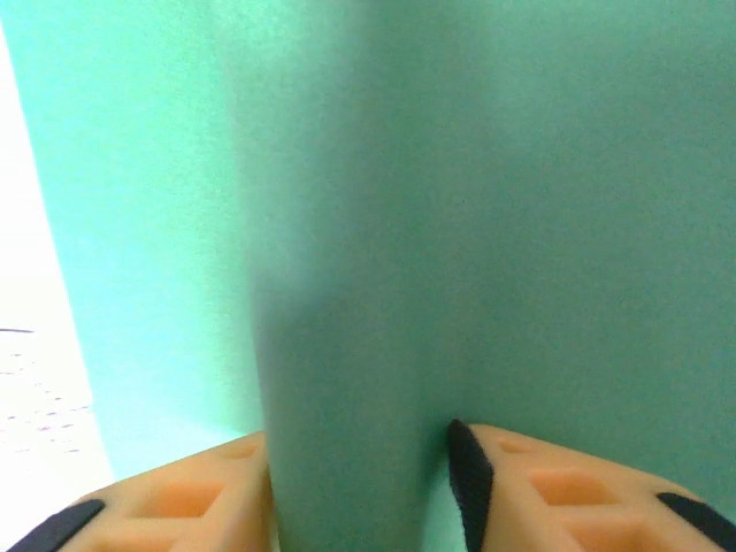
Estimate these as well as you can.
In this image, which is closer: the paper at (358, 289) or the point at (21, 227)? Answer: the paper at (358, 289)
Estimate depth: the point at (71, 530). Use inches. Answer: 2.3 inches
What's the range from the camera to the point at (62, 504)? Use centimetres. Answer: 11.7 centimetres
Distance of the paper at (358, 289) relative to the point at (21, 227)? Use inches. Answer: 3.3 inches
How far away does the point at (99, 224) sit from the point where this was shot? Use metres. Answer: 0.096 metres
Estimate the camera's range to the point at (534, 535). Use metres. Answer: 0.055 metres
